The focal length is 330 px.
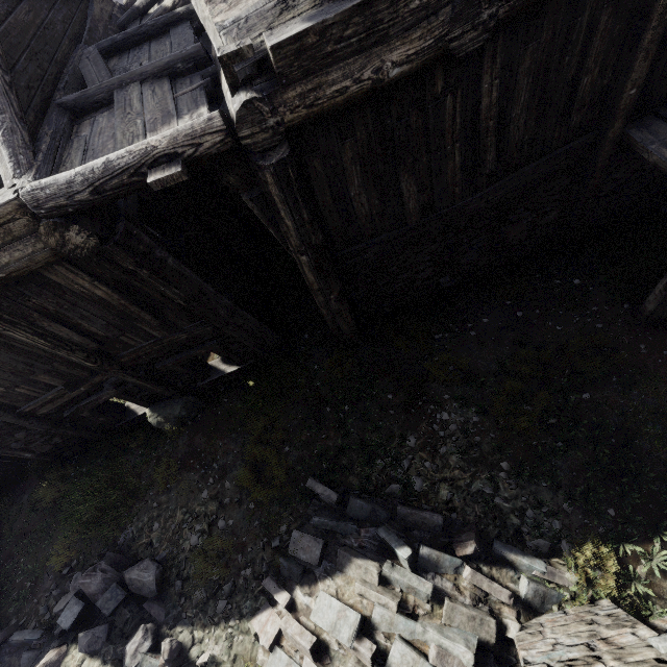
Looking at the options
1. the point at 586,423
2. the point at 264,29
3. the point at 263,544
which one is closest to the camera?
the point at 264,29

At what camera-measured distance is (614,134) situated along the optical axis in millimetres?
5125

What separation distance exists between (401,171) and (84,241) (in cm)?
428

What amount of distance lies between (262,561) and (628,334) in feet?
25.0

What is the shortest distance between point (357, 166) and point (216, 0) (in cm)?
226

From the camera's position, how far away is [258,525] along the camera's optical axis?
20.0ft

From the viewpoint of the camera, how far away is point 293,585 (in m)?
5.26

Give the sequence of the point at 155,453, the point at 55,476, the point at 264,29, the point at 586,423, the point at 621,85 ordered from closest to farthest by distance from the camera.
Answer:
the point at 264,29 < the point at 621,85 < the point at 586,423 < the point at 155,453 < the point at 55,476

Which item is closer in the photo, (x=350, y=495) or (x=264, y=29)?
(x=264, y=29)

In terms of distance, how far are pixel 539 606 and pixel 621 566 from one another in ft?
4.10

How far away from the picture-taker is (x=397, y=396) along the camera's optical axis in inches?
260

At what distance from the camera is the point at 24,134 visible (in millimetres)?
4035

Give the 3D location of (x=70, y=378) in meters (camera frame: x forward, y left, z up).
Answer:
(6.50, 5.13, -0.88)

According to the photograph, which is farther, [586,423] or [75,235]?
[586,423]

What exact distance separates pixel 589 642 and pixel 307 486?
4.06 meters

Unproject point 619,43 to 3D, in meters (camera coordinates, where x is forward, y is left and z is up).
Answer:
(4.17, -3.58, 3.63)

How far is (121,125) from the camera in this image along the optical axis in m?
4.40

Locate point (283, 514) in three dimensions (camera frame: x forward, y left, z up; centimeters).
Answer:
(590, 88, -320)

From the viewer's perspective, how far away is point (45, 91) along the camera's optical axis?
4.88m

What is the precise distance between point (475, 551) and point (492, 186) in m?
5.49

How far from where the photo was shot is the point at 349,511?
5.55 meters

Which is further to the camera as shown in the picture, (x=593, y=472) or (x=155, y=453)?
(x=155, y=453)

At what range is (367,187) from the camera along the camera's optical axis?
4840mm
